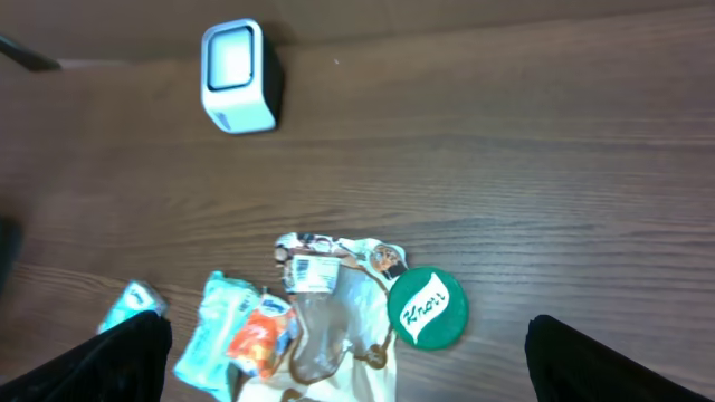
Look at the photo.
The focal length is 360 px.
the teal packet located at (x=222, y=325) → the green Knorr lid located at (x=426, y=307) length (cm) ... 24
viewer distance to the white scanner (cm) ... 46
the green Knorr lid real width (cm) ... 6
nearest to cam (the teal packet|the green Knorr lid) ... green Knorr lid
